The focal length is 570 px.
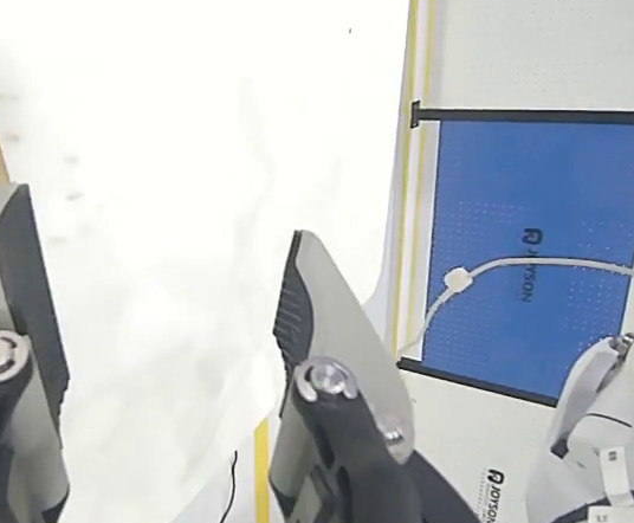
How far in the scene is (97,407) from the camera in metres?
0.247

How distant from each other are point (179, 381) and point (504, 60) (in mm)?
3018

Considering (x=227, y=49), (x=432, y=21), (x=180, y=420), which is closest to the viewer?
(x=227, y=49)

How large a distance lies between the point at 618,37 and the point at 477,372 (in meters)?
1.953

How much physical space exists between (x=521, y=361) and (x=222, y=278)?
3.511m

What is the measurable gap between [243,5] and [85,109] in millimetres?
128

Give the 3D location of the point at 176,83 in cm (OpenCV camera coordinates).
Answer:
(-6.3, -8.2, 25.3)

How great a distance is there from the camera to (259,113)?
0.333 m

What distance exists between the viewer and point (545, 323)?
3.430 metres

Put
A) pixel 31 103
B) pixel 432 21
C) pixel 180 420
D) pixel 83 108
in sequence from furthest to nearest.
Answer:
1. pixel 432 21
2. pixel 180 420
3. pixel 83 108
4. pixel 31 103

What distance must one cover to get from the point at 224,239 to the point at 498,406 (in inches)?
150.55

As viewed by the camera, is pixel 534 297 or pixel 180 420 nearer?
pixel 180 420

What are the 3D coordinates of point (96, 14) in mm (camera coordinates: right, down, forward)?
(-81, -94, 199)

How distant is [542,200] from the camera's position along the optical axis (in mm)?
3183

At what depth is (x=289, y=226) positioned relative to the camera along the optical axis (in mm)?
407

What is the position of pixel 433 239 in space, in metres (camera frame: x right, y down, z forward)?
(0.649, -0.126, 3.476)

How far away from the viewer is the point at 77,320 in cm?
22.1

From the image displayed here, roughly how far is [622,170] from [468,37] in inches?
37.62

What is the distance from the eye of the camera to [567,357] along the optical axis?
345.6 cm

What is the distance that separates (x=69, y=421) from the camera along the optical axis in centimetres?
23.0

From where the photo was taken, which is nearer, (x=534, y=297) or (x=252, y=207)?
(x=252, y=207)

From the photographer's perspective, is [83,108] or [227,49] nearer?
[83,108]

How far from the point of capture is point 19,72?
0.171 metres
